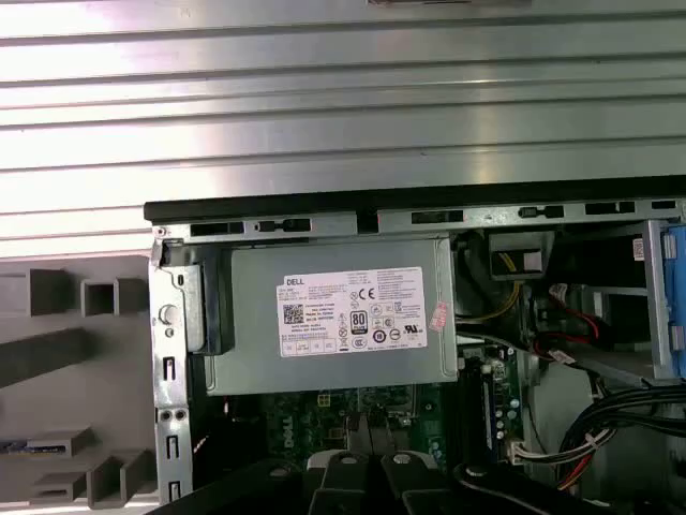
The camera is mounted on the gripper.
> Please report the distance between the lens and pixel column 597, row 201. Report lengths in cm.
21.9 centimeters.
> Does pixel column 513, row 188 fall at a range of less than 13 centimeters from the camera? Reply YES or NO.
NO.
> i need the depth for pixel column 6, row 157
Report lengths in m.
0.380 meters.
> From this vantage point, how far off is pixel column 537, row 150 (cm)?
39.1 centimeters.
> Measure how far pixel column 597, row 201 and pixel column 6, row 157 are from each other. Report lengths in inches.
18.5 inches.
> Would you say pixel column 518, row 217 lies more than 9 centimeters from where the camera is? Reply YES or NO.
YES.
